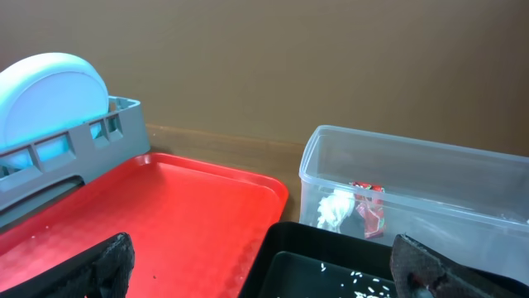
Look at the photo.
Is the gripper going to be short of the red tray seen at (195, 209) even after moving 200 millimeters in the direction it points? yes
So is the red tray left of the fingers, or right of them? left
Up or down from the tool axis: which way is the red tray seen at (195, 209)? down
